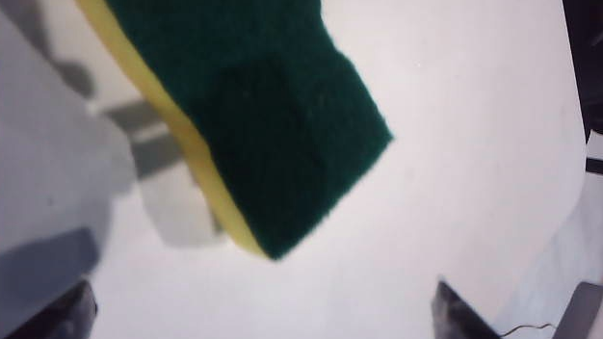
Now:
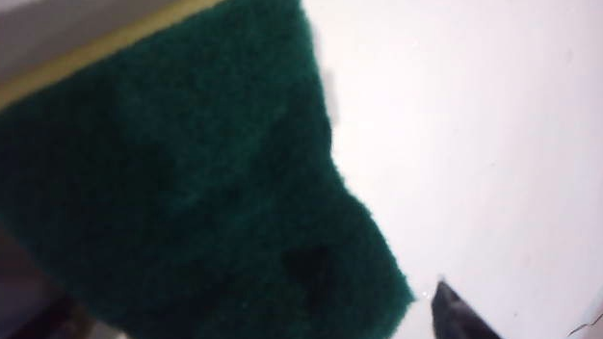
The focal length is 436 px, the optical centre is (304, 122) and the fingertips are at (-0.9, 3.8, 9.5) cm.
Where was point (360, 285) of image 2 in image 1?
[351, 116]
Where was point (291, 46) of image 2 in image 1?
out of view
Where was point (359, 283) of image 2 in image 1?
[350, 114]
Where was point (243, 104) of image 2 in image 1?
out of view
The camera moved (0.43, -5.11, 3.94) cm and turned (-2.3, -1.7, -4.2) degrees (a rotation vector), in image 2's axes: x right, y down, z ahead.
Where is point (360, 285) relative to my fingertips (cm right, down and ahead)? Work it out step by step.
Same point in image 1: (351, 116)
Lens distortion: small
With the camera's turn undone = (351, 116) rotated by (2.3, 1.7, 4.2) degrees = (365, 102)
Disparity in y = 102 − 285 = -183 px
Pixels from centre = 102 − 122 = -20 px
Depth = (focal length × move down − pixels from centre × move ahead) ÷ disparity = (436 × (-5.11) − (-20) × 3.94) ÷ (-183) = (-2227.96 − (-78.8)) ÷ (-183) = -2149.16 ÷ (-183) = 11.7 cm
Right of the camera = (x − centre x) × depth ÷ focal length = (360 − 304) × 11.7 ÷ 436 = 1.5 cm
Down from the camera = (y − centre y) × depth ÷ focal length = (285 − 122) × 11.7 ÷ 436 = 4.4 cm
From the fingertips = (right, down, depth) − fingertips = (1.5, 4.4, 11.7) − (-0.9, 3.8, 9.5) = (2.4, 0.6, 2.2) cm
Between the fingers? no
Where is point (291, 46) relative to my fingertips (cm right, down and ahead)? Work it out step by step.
Same point in image 1: out of view, so can't triangulate
Estimated depth ≈ 9.6 cm
Right of the camera = (x − centre x) × depth ÷ focal length = (291 − 304) × 9.6 ÷ 436 = -0.3 cm
Down from the camera = (y − centre y) × depth ÷ focal length = (46 − 122) × 9.6 ÷ 436 = -1.7 cm
From the fingertips = (right, down, depth) − fingertips = (-0.3, -1.7, 9.6) − (-0.9, 3.8, 9.5) = (0.6, -5.5, 0.1) cm
Between the fingers? no
